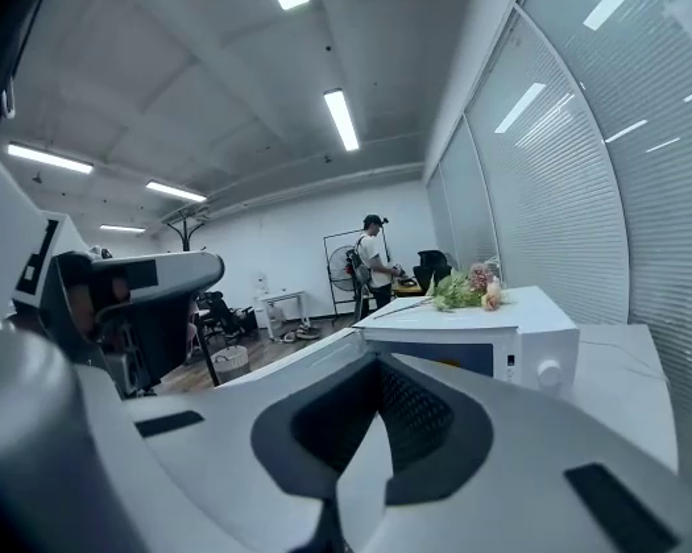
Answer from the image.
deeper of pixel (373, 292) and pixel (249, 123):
pixel (249, 123)
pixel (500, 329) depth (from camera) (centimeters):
29
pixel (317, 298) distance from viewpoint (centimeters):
455
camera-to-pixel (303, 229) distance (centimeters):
446
